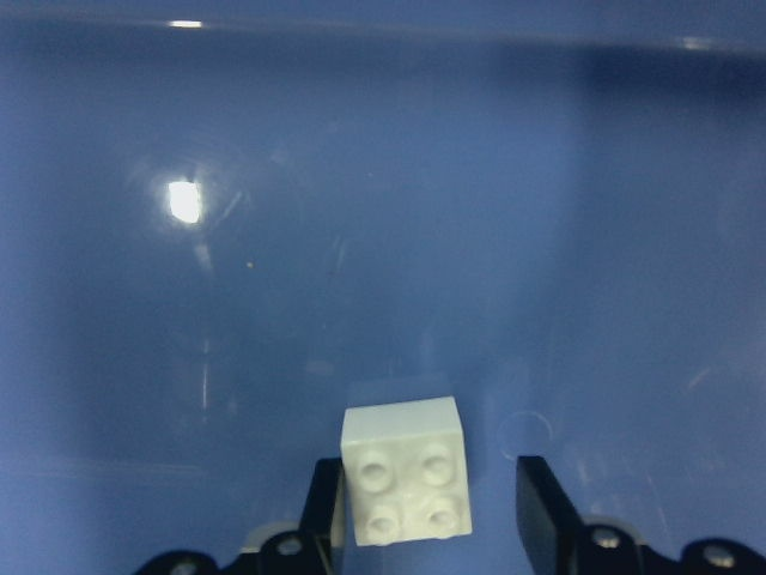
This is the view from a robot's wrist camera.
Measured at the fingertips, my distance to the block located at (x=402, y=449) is 24 millimeters.
